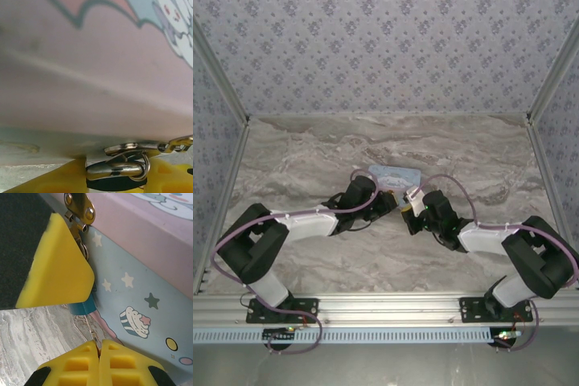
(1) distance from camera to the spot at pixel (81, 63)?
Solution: 3.7 centimeters.
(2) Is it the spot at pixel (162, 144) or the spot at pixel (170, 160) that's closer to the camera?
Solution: The nearer one is the spot at pixel (162, 144).
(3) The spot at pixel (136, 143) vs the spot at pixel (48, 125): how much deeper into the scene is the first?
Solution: About 2.3 centimeters further away.
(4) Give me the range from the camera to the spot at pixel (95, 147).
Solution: Close to 7.6 centimeters.
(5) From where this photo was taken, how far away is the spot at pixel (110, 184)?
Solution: Looks like 8.5 centimeters.
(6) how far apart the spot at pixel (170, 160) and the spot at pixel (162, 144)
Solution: approx 21.8 centimeters
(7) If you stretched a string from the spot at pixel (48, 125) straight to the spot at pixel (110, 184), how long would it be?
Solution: ~4.5 centimeters
